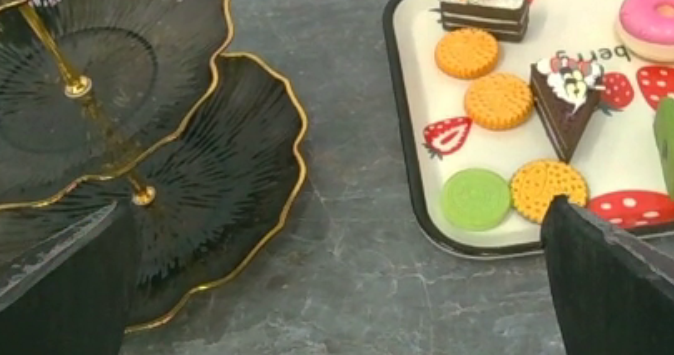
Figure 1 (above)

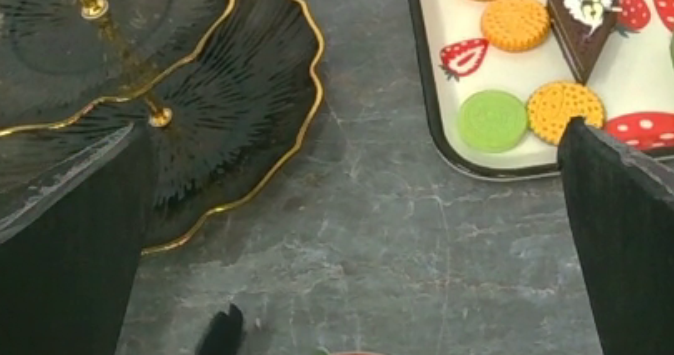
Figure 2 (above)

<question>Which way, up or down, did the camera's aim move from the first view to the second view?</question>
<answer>down</answer>
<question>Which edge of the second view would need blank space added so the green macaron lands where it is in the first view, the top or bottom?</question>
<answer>top</answer>
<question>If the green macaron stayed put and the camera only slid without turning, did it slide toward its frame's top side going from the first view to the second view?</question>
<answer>no</answer>
